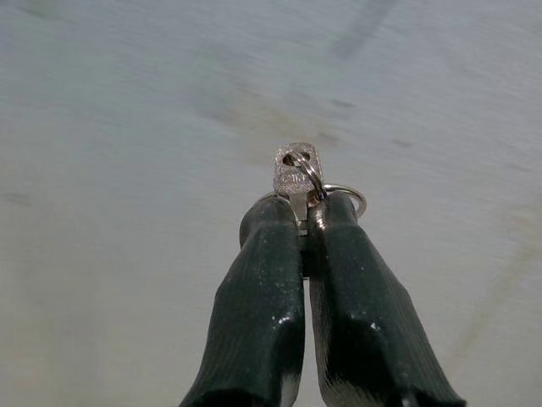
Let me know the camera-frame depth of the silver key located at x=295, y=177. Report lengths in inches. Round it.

Estimated at 4 in.

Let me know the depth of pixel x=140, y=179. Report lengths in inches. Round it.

Estimated at 11 in.

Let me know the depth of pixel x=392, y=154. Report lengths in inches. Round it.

Estimated at 10 in.

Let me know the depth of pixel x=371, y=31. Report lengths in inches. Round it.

Estimated at 8 in.

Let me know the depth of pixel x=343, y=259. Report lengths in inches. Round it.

Estimated at 3 in.

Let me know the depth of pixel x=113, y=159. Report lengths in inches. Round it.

Estimated at 11 in.

